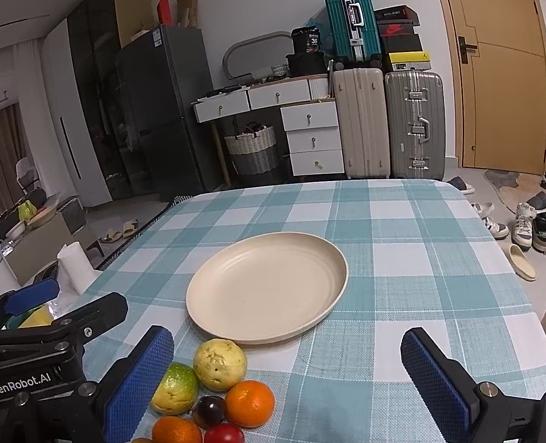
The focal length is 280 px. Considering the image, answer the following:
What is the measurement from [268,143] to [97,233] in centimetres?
168.5

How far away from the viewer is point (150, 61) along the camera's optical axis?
1709 mm

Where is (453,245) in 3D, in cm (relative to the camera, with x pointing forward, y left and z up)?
(33.9, -26.0, -2.7)

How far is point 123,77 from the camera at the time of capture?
186.6 cm

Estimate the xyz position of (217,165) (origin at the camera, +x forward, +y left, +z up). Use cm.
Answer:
(222.3, 45.3, 47.0)

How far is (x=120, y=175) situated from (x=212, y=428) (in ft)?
9.53

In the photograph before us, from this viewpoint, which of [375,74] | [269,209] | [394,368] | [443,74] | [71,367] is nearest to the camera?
[71,367]

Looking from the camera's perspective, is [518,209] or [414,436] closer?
[414,436]

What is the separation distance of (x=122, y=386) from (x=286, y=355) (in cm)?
20.8

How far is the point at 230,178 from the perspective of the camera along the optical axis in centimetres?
219.4

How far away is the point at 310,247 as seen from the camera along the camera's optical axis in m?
0.38

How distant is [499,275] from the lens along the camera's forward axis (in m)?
0.26

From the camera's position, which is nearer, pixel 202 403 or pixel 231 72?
pixel 202 403

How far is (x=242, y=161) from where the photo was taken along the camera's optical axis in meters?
1.91

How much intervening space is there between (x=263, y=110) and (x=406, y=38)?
3.912ft

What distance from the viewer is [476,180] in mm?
1577

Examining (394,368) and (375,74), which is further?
(375,74)

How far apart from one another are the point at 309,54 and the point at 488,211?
1368 mm

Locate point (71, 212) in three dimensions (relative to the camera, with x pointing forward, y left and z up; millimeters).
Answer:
(1429, 1292, 101)

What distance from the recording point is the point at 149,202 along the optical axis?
2.53m

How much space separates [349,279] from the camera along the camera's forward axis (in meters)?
0.33

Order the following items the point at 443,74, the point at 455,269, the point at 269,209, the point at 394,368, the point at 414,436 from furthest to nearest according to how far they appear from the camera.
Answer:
the point at 443,74, the point at 269,209, the point at 455,269, the point at 394,368, the point at 414,436

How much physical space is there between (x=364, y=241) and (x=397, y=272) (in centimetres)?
8.7
